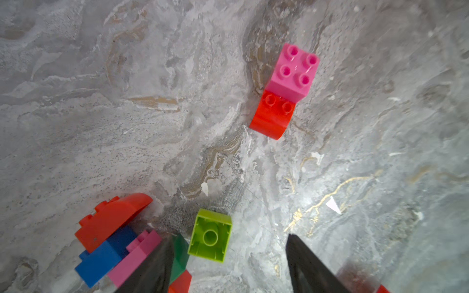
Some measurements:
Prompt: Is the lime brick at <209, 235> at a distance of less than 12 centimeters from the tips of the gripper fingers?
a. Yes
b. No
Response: a

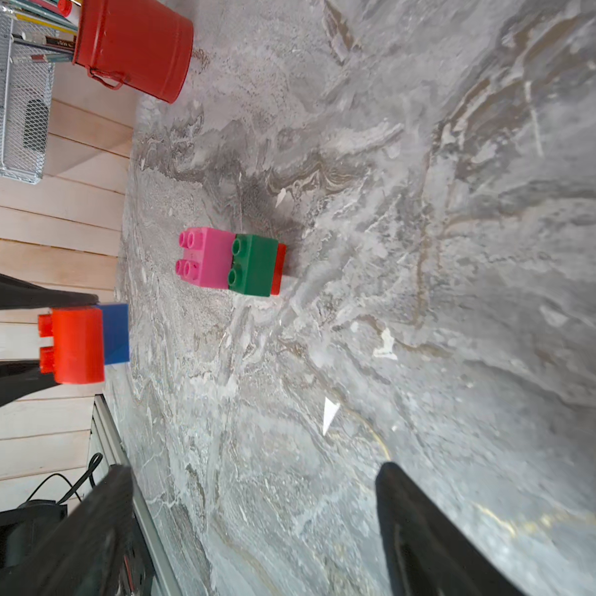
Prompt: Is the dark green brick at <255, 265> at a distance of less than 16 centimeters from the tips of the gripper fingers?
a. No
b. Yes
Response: b

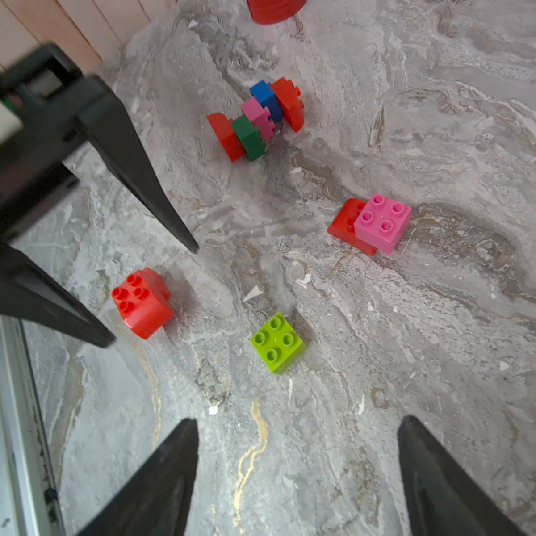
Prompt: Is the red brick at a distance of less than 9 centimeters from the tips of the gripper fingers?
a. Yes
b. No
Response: b

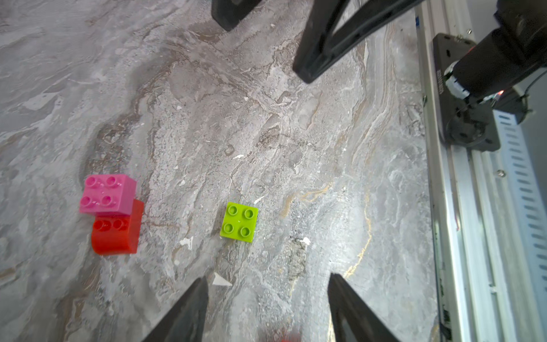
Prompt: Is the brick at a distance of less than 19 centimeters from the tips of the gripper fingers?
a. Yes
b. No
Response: a

